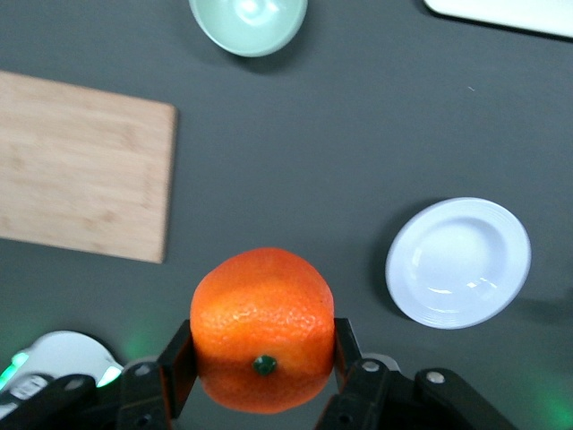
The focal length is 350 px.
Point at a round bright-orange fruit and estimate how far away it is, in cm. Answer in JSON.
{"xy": [262, 327], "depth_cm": 12.6}
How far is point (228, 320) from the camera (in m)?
0.128
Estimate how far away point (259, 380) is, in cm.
12.9
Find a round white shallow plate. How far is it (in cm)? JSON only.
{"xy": [457, 263], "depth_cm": 54.7}
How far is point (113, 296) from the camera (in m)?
0.568
